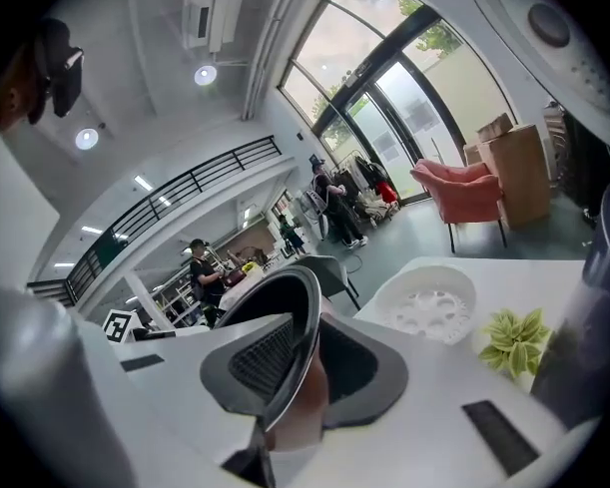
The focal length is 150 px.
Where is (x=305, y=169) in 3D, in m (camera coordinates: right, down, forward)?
(-0.004, -2.134, 4.058)

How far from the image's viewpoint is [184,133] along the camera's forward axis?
3143mm

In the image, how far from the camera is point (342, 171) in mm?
3038

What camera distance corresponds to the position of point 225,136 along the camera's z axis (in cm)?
366.2

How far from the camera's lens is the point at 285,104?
3068 mm

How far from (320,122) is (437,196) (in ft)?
10.473

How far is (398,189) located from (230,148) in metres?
4.496

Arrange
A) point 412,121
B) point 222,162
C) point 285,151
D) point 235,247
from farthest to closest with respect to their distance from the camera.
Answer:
1. point 235,247
2. point 285,151
3. point 222,162
4. point 412,121

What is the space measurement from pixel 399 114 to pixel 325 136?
5.945 feet

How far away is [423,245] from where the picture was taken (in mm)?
1468

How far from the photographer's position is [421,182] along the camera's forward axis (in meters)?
1.081

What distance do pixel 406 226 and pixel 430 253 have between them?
3.025ft

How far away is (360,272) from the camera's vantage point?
1.869 m

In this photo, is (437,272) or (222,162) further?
(222,162)

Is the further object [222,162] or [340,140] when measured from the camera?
[222,162]

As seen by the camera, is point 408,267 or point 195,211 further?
point 195,211

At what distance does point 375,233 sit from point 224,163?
420.0 cm

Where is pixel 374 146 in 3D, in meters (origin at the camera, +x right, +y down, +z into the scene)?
(1.370, -1.921, 2.511)

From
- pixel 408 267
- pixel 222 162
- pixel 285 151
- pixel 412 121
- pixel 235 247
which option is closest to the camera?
pixel 408 267

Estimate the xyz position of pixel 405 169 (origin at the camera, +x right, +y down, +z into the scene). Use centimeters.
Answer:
(187.3, -138.9, 233.7)

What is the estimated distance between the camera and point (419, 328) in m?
0.225

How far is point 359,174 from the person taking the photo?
2.567 metres

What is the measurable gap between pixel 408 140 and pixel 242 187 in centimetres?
375.0
